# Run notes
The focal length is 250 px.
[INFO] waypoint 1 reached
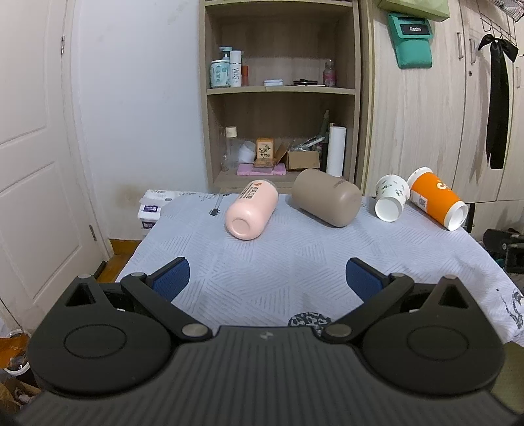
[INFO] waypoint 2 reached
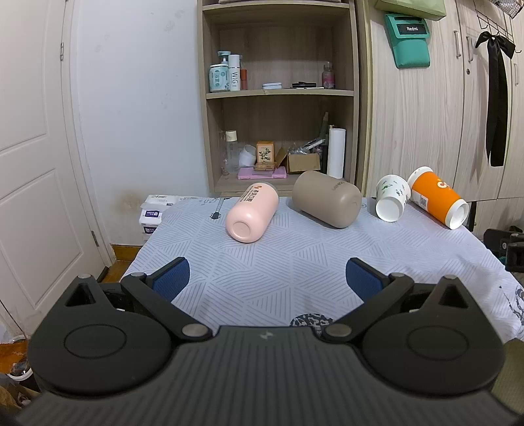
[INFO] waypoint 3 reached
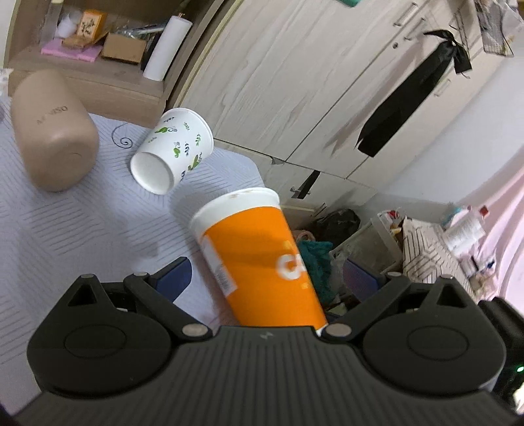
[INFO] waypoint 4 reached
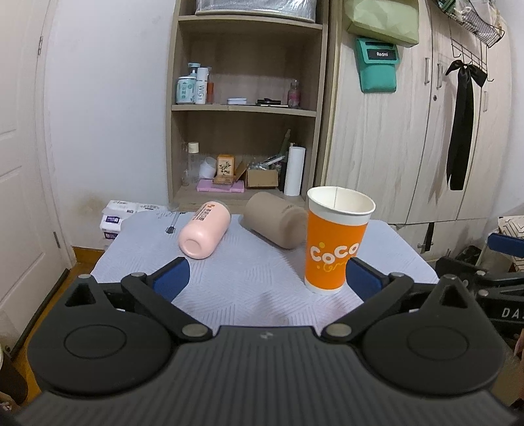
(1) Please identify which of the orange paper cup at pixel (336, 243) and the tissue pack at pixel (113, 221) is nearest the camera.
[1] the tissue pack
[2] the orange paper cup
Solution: 2
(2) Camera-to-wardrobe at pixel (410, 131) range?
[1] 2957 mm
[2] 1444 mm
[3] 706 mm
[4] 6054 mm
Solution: 3
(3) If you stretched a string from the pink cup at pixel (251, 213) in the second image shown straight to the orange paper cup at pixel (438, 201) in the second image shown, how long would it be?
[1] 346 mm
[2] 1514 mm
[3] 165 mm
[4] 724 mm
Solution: 1
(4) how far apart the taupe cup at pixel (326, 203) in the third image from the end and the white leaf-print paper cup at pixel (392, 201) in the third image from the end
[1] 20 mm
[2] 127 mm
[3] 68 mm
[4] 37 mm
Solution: 2
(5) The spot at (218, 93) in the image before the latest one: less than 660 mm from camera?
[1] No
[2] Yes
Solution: 2
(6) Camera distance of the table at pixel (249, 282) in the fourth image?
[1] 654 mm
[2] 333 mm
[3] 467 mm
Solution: 2
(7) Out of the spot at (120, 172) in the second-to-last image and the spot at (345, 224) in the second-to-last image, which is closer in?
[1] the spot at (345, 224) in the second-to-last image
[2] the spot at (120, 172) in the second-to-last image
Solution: 2
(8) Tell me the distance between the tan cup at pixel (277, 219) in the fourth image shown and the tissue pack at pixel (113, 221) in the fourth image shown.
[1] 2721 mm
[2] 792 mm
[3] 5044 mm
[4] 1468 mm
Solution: 2
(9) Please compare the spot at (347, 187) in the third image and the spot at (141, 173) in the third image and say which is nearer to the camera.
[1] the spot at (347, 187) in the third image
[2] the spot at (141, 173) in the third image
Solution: 2
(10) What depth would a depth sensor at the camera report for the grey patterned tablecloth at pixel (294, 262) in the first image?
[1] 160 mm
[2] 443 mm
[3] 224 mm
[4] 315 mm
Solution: 4
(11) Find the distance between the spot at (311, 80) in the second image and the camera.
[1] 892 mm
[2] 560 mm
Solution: 1
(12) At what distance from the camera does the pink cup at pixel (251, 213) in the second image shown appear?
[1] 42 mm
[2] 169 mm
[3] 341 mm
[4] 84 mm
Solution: 3
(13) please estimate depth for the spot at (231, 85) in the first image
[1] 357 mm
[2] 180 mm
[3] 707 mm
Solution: 3
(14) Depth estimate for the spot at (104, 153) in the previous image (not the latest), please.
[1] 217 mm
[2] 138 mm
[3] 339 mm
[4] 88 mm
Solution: 1
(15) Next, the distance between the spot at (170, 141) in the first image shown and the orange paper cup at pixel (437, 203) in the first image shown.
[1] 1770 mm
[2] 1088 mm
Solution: 2
